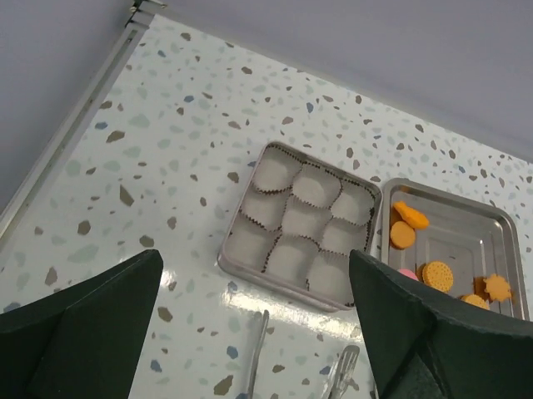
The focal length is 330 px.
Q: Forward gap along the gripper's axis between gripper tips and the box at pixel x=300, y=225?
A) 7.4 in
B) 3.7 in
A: A) 7.4 in
